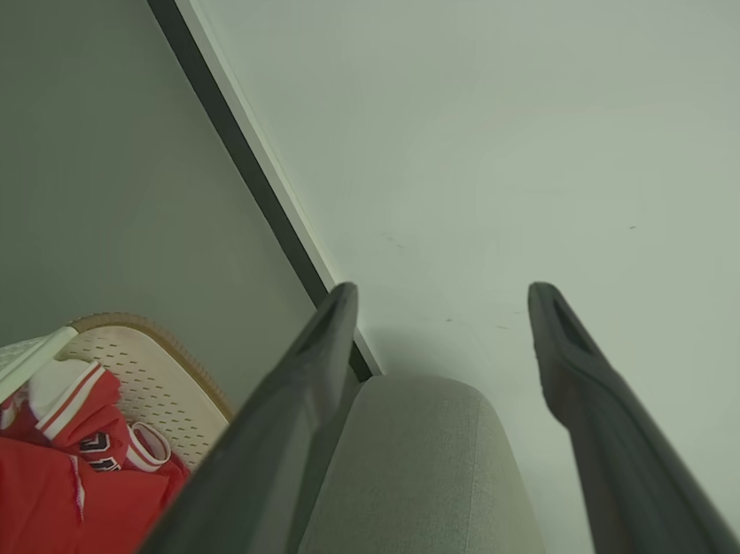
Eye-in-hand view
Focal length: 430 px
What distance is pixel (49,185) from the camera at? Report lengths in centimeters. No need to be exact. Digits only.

48

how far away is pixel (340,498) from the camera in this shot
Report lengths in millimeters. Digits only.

620

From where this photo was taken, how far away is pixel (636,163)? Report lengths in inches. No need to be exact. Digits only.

22

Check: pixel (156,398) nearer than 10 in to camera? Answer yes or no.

no

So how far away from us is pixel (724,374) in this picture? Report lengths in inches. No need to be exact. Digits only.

28

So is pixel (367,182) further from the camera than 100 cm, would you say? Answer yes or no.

no

